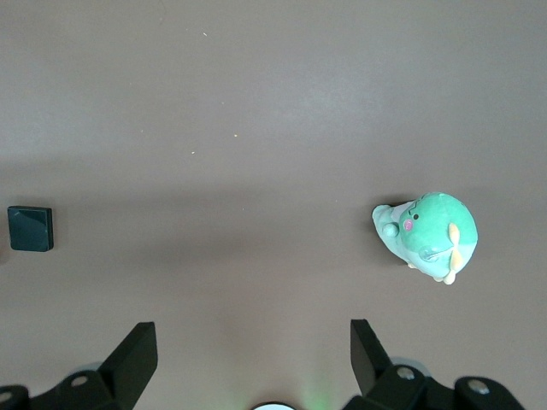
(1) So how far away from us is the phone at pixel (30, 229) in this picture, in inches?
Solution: About 24.0 in.
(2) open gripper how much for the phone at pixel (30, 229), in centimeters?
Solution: About 7.6 cm.
